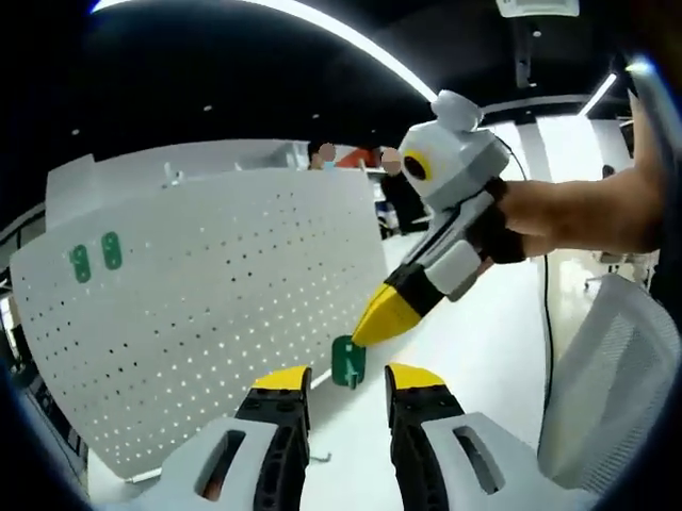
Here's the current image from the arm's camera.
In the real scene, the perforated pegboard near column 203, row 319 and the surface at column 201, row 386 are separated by 9.7 centimeters, point to point.
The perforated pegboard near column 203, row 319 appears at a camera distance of 24.3 centimeters.
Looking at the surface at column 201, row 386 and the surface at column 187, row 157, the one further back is the surface at column 187, row 157.
